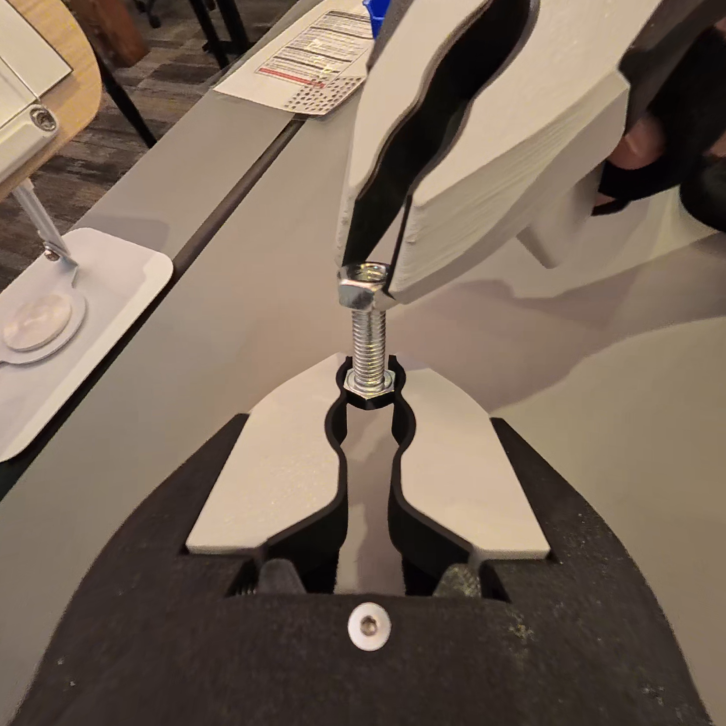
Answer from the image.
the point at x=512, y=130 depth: 0.070 metres
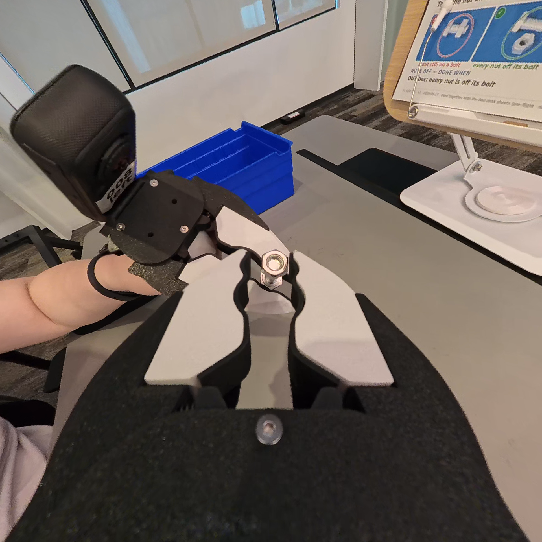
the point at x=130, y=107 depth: 0.099 metres
